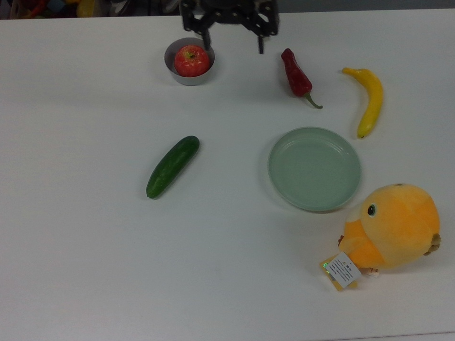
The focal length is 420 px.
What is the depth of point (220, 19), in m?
0.65
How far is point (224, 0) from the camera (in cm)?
58.6
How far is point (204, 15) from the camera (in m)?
0.67
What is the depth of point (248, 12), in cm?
63.0
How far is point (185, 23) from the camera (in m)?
0.67
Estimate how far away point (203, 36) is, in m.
0.69
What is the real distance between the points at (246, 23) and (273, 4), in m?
0.05
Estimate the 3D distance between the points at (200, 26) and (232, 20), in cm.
5.7
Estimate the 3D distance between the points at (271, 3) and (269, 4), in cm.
0.7
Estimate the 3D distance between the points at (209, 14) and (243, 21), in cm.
5.4
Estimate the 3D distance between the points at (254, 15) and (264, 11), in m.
0.03
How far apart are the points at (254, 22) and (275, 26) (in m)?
0.03
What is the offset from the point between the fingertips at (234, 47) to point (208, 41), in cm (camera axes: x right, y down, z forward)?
-4.4, -1.0, -0.1
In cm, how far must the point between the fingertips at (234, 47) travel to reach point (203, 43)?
5.2
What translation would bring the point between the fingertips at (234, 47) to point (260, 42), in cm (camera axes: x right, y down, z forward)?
4.2, 0.2, -3.6
